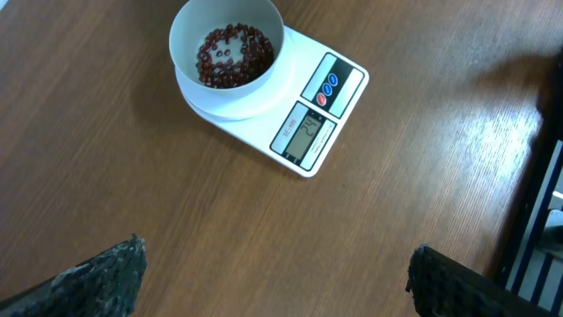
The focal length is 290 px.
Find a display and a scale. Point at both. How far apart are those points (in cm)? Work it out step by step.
Display: pixel (305, 133), depth ≈ 33.7 cm
Scale: pixel (305, 98), depth ≈ 34.3 cm
Difference in the image plane ≈ 4.3 cm
Depth difference = 34.3 - 33.7 = 0.6 cm
Distance = √(difference in the image plane² + depth difference²) = √(4.3² + 0.6²) = 4.3 cm
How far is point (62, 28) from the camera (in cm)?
40.8
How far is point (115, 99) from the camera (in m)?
0.381
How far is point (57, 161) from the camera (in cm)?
36.8
